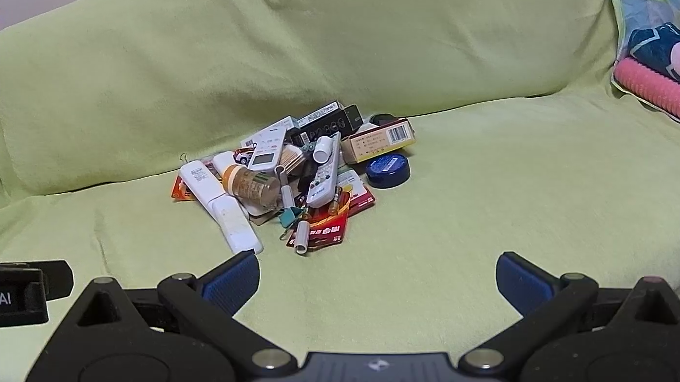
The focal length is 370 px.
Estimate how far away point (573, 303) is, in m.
0.070
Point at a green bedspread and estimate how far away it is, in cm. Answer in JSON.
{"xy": [444, 28], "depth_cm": 76.8}
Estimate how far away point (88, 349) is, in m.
0.047
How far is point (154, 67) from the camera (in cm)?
64.8
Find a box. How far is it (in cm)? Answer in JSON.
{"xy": [385, 138], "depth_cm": 58.7}
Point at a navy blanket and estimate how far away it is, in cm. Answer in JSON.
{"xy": [674, 55], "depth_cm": 69.1}
